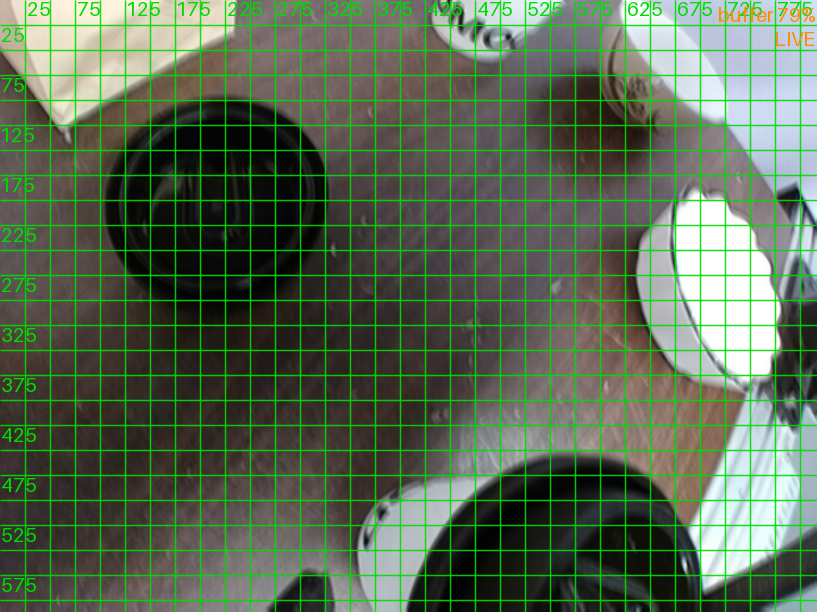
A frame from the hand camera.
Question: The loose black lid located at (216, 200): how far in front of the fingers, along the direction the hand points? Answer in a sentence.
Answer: Moving straight along its axis, the tool tip reaches the level of the loose black lid located at (216, 200) after 12.3 centimetres.

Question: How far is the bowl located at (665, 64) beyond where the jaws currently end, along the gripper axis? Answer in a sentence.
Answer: In the gripper's forward direction, the gap from the tips to the bowl located at (665, 64) measures 31.9 centimetres.

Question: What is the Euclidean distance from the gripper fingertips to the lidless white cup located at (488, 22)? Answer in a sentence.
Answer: Measured from the fingertips, the lidless white cup located at (488, 22) is 29.7 centimetres away.

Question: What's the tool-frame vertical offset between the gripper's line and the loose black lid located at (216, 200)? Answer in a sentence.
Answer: In gripper coordinates, the vertical delta from the gripper's pointing axis to the loose black lid located at (216, 200) is 7.1 centimetres up.

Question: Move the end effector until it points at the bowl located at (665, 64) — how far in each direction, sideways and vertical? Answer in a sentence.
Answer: To point right at the bowl located at (665, 64), I need to shift 18.3 centimetres to the right and 17.5 centimetres up.

